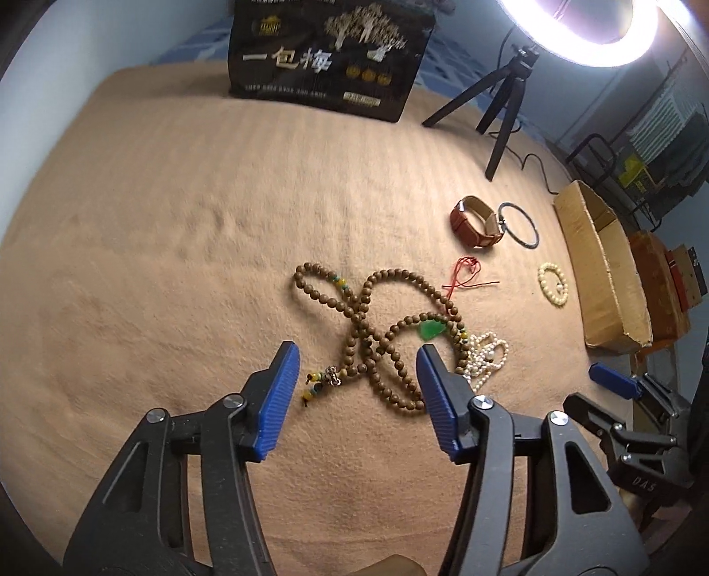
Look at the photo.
Q1. which one is more distant the spot at (146, 164) or the spot at (239, 130)
Use a full sentence.
A1. Of the spot at (146, 164) and the spot at (239, 130), the more remote from the camera is the spot at (239, 130).

Q2. which one is more distant the spot at (216, 278) or the spot at (394, 61)
Use a full sentence.
A2. Of the spot at (216, 278) and the spot at (394, 61), the more remote from the camera is the spot at (394, 61).

Q3. which one is more distant the spot at (369, 349) or the spot at (262, 52)
Use a full sentence.
A3. Of the spot at (369, 349) and the spot at (262, 52), the more remote from the camera is the spot at (262, 52).

Q4. I'd like the distance from the camera to the spot at (187, 444). In centimetres, please. Tell me briefly.
A4. The spot at (187, 444) sits 6.0 cm from the camera.

Q5. how far apart the spot at (146, 164) and the spot at (369, 349)
In centimetres, please. Use a full sentence.
A5. The direct distance between the spot at (146, 164) and the spot at (369, 349) works out to 28.0 cm.

